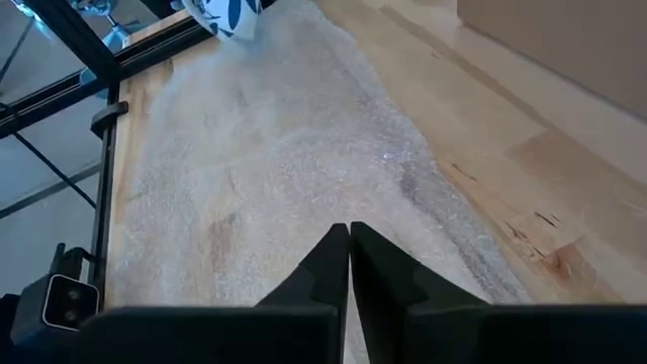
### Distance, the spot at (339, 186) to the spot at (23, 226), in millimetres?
2063 millimetres

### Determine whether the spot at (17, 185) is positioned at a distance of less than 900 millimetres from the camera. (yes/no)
no

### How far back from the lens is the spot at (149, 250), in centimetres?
31.1 centimetres

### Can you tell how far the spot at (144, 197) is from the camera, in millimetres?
359 millimetres

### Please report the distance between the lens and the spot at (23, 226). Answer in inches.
65.3 inches

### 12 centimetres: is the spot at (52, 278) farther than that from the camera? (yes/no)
yes

